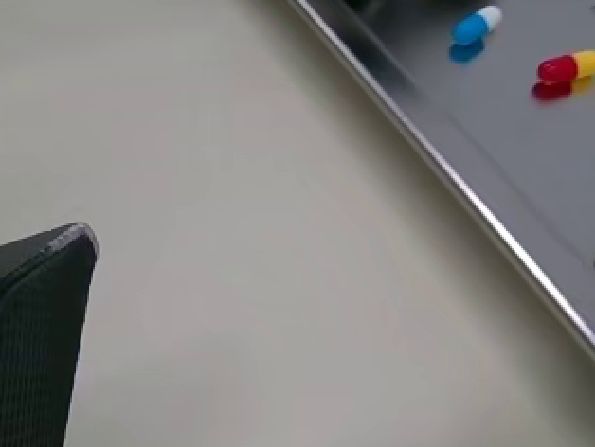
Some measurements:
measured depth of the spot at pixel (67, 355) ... 8.9 cm
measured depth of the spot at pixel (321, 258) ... 17.1 cm
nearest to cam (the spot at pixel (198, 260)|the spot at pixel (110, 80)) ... the spot at pixel (198, 260)
